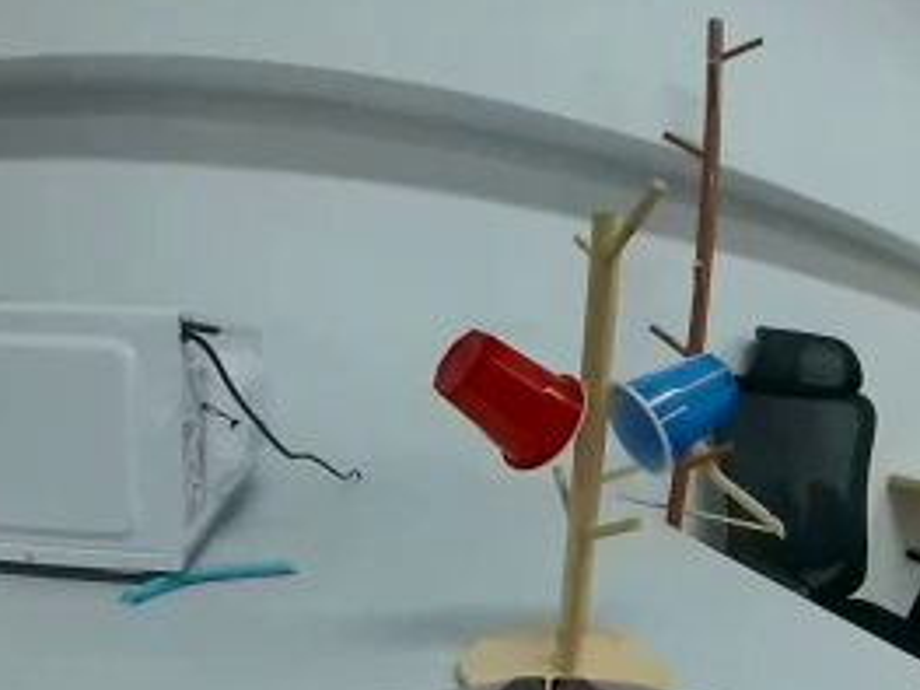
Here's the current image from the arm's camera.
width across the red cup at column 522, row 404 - 51 millimetres
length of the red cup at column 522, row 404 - 92 millimetres
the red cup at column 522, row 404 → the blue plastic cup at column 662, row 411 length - 91 millimetres
